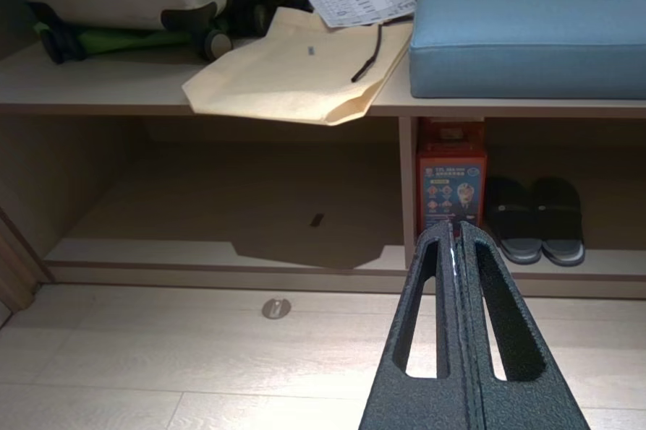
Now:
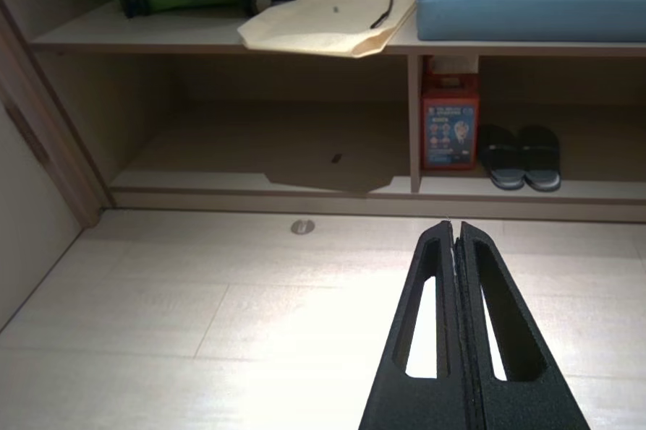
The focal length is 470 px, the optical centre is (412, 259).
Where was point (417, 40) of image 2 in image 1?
[410, 98]
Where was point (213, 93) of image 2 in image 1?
[179, 135]
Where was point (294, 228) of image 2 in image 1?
[266, 311]
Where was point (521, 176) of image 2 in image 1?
[537, 248]
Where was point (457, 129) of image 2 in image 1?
[460, 192]
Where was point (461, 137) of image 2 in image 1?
[465, 201]
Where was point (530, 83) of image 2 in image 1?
[542, 122]
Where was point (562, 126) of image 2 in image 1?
[581, 174]
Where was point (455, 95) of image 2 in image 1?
[457, 154]
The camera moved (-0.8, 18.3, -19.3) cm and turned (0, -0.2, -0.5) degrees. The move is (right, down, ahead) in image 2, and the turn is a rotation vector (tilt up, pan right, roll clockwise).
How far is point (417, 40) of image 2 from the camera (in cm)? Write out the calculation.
In image 1: (410, 98)
Lens distortion: small
With the camera's turn undone = (410, 98) rotated by (0, 0.2, 0.5) degrees = (413, 98)
Parallax in y = 98 − 40 = 58 px
Pixels from centre = 98 − 259 = -161 px
Depth = (focal length × move down − pixels from centre × move ahead) / parallax = (470 × 18.3 − (-161) × (-19.3)) / 58 = (8601 − 3107.3) / 58 = 5493.7 / 58 = 94.7 cm
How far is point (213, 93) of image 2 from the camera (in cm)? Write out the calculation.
In image 1: (179, 135)
Lens distortion: small
With the camera's turn undone = (179, 135) rotated by (0, 0.2, 0.5) degrees = (182, 133)
Parallax in y = 133 − 93 = 40 px
Pixels from centre = 133 − 259 = -126 px
Depth = (focal length × move down − pixels from centre × move ahead) / parallax = (470 × 18.3 − (-126) × (-19.3)) / 40 = (8601 − 2431.8) / 40 = 6169.2 / 40 = 154.2 cm
